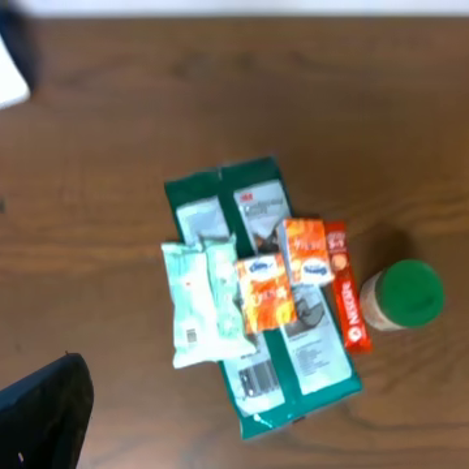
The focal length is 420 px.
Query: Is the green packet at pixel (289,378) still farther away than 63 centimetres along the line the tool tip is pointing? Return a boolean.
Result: false
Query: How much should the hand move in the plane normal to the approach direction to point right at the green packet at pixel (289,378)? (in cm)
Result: Shift 0.8 centimetres left and 25.6 centimetres down.
